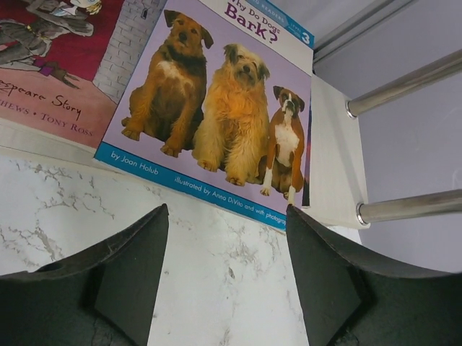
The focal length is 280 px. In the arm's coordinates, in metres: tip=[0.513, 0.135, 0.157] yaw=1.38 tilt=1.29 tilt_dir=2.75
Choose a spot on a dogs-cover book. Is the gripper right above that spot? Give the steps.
Dogs-cover book: pixel (209, 124)
Going straight down, the gripper lands at: (194, 223)
Offset right in the picture ~ 0.009 m
Offset up in the picture ~ 0.072 m
Picture right, in the arm's axes = (cos(yaw), sin(yaw)) = (cos(1.38), sin(1.38)) = (0.190, 0.982)
Picture up, in the arm's axes = (-sin(yaw), cos(yaw)) = (-0.982, 0.190)
Move = offset right * picture right + offset up * picture up = 0.009 * (0.190, 0.982) + 0.072 * (-0.982, 0.190) = (-0.069, 0.023) m
New position = tip + move = (0.513, 0.135) + (-0.069, 0.023) = (0.444, 0.158) m
Distance to move = sqrt((-0.069)**2 + 0.023**2) = 0.073 m
Lined up (within 0.02 m)? 0.073 >= 0.02, so no
